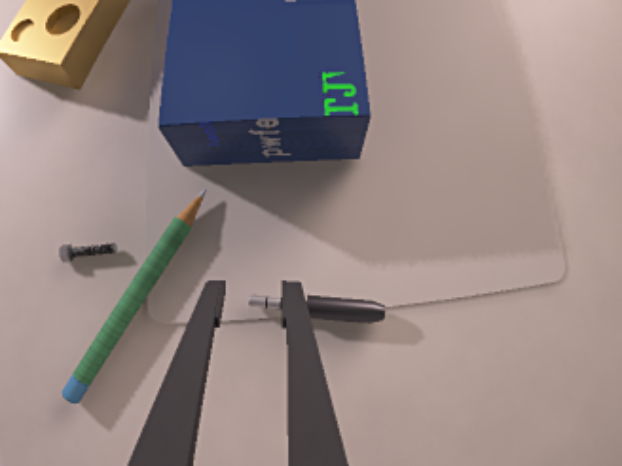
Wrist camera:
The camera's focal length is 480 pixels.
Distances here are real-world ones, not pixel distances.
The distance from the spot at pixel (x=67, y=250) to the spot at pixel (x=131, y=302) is 2.1 inches.
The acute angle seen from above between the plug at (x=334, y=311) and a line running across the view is 5°.
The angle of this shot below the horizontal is 77°.
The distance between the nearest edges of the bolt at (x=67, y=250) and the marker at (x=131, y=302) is 0.8 inches.
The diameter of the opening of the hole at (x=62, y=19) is 1.0 inches.
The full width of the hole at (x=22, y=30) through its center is 0.8 inches.
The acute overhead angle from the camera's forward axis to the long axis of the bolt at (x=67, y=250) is 80°.
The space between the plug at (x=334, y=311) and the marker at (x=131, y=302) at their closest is 1.9 inches.
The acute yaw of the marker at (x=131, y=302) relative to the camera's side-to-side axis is 59°.
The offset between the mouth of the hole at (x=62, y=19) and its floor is 0.4 inches.
